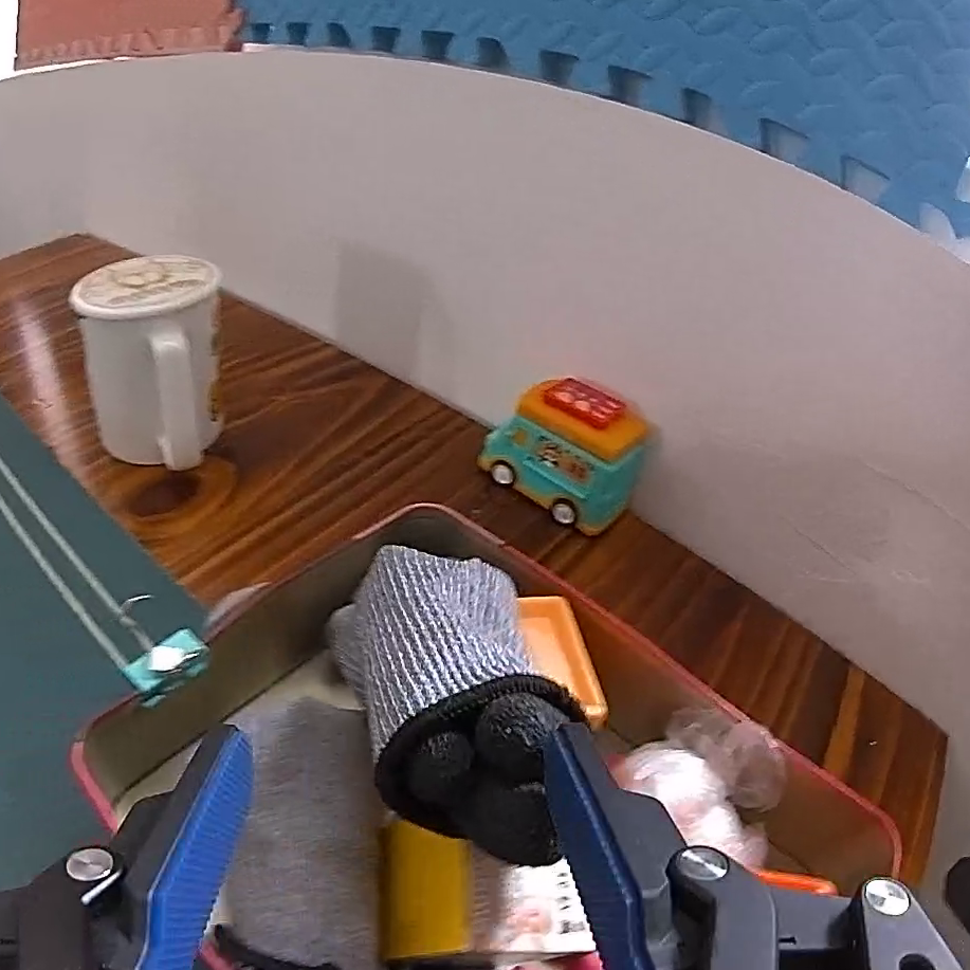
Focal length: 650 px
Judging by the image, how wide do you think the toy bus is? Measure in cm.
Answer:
7.9 centimetres
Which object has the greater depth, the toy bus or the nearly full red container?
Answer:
the toy bus
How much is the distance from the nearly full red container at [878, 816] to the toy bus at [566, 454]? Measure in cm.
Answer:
23.5 centimetres
